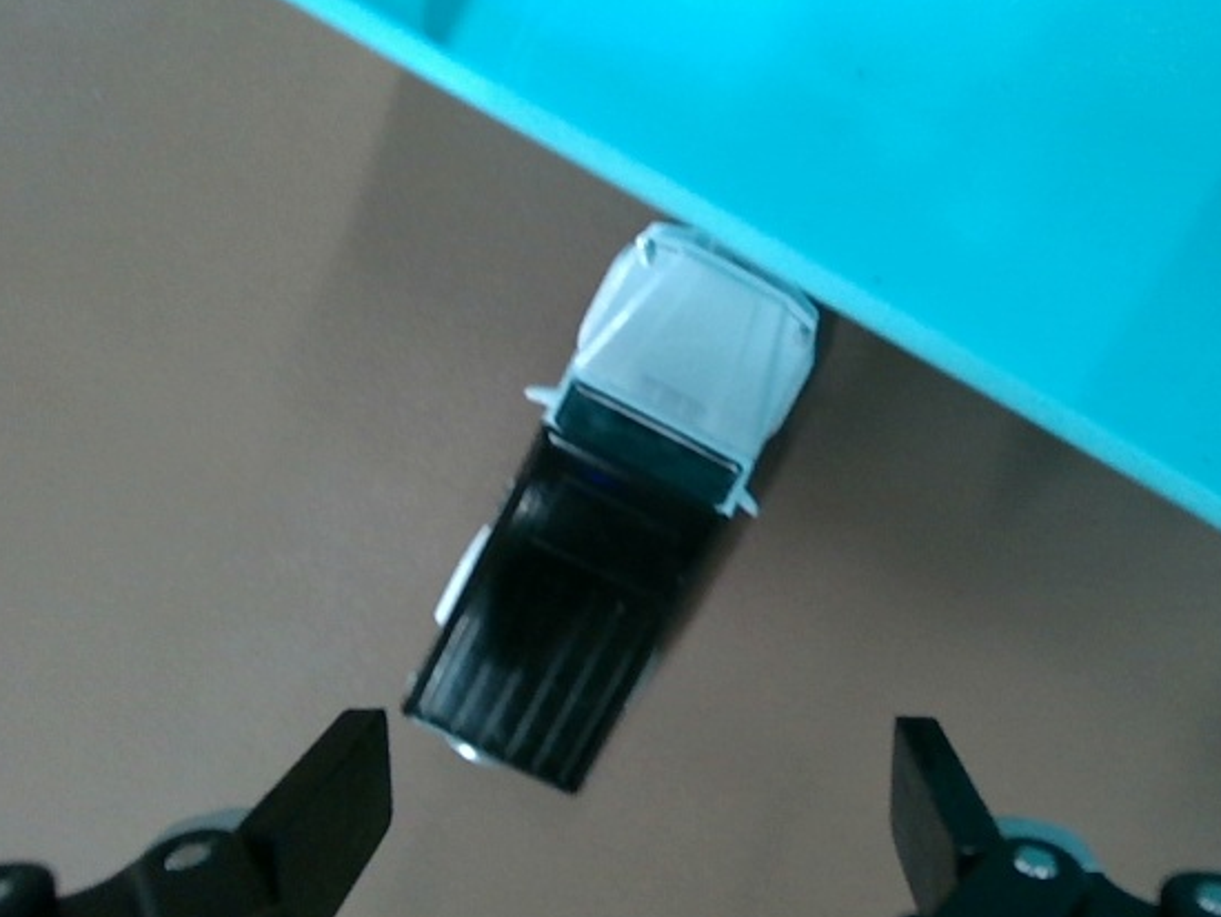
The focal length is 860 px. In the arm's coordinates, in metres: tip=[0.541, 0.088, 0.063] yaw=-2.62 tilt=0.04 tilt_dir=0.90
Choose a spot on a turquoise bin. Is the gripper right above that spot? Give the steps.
Turquoise bin: at (1077, 138)
Spot straight below the gripper: (657, 684)
Error right in the image ≈ 0.103 m
Error up in the image ≈ 0.122 m
Image right, in the arm's axes = (cos(yaw), sin(yaw)) = (cos(-2.62), sin(-2.62)) = (-0.867, -0.498)
Image up, in the arm's axes = (-sin(yaw), cos(yaw)) = (0.498, -0.867)
Move = error right × image right + error up × image up = 0.103 × (-0.867, -0.498) + 0.122 × (0.498, -0.867) = (-0.029, -0.157) m
New position = tip + move = (0.541, 0.088) + (-0.029, -0.157) = (0.512, -0.069) m
Length of the move = √((-0.029)² + (-0.157)²) = 0.160 m
Lined up (within 0.02 m)? 0.160 ≥ 0.02, so no
